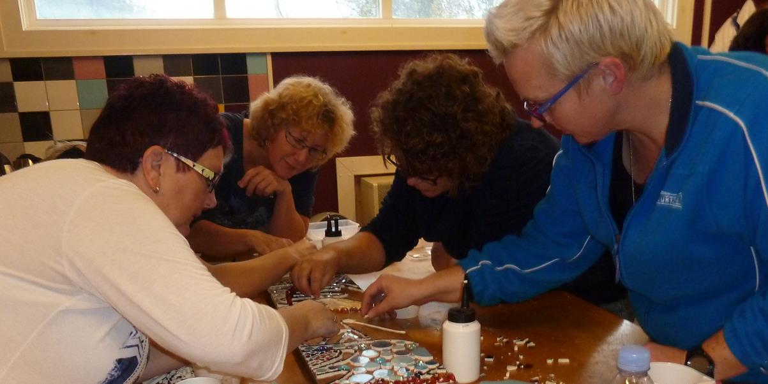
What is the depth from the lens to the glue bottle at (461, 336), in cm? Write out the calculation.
Edge pixels: (466, 276), (465, 383)
True span parallel to the image plane ≈ 20.2 cm
Span in pixels = √((466 - 465)² + (383 - 276)²) = 107 px
Focal length ≈ 600 px
Depth = focal length × true span / span in pixels = 600 × 20.2 / 107 = 113.3 cm
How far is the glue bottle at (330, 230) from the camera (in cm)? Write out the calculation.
Edge pixels: (331, 214), (331, 243)
True span parallel to the image plane ≈ 9.7 cm
Span in pixels = 243 - 214 = 29 px
Depth = focal length × true span / span in pixels = 600 × 9.7 / 29 = 200.7 cm
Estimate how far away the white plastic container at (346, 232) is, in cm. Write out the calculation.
Edge pixels: (306, 236), (359, 229)
True span parallel to the image plane ≈ 20.5 cm
Span in pixels = √((359 - 306)² + (236 - 229)²) = 53 px
Depth = focal length × true span / span in pixels = 600 × 20.5 / 53 = 232.1 cm
